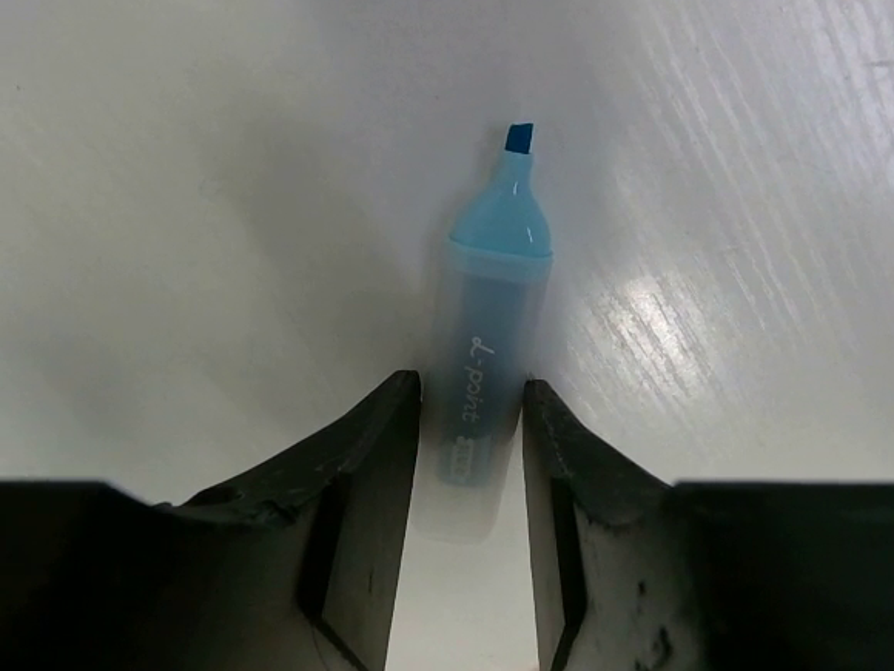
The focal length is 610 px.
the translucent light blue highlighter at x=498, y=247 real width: 0.9 inches.
